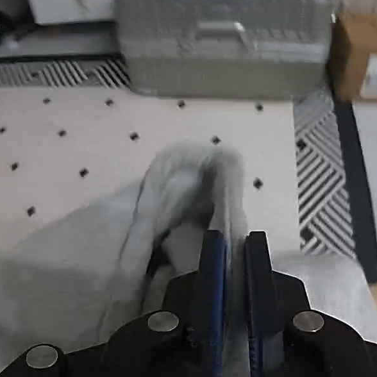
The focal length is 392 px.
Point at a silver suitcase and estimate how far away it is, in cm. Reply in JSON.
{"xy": [223, 34], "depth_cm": 88.2}
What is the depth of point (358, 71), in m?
0.96
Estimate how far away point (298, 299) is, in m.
0.09
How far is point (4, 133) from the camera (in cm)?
97.5
